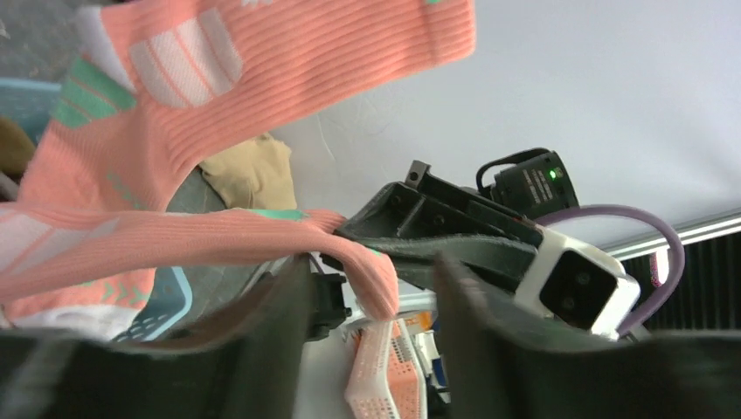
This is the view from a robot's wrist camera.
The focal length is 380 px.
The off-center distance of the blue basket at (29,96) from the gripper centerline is 0.252 metres left.
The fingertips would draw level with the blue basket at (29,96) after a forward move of 0.160 metres.
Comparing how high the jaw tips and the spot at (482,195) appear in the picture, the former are lower.
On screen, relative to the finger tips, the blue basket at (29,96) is higher.
